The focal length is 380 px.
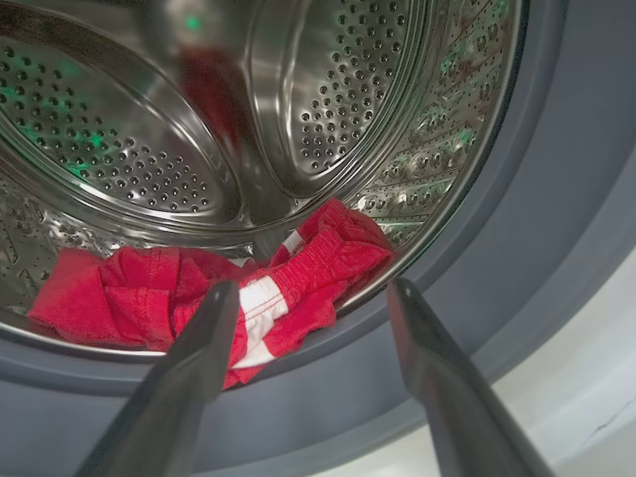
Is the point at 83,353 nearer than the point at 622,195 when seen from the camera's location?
No

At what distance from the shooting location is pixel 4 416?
6.38 inches

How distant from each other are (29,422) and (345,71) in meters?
0.353

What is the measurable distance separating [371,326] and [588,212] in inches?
4.42

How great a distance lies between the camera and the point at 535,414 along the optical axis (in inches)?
7.32

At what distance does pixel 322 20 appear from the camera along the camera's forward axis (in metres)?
0.335

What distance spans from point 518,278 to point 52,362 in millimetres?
222

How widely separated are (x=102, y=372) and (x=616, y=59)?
0.246 metres

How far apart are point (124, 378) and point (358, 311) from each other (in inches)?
5.07

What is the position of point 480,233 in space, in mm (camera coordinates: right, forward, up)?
(63, 146, 2)

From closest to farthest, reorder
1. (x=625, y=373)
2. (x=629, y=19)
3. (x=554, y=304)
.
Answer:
(x=629, y=19) → (x=554, y=304) → (x=625, y=373)

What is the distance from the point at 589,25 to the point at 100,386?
0.247 meters

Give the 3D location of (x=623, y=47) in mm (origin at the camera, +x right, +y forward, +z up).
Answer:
(75, 89, 47)

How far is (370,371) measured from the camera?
0.583 ft

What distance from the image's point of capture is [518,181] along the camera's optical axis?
129mm

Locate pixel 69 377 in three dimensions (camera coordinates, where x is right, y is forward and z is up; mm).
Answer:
(-128, 189, -72)

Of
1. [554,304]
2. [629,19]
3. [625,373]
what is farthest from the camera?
[625,373]

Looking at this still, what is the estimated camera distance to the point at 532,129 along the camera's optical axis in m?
0.122

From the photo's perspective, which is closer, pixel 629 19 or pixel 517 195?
pixel 629 19

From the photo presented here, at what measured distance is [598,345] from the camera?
0.161m

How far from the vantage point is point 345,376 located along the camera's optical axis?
0.602 ft

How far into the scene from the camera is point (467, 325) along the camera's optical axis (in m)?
0.146
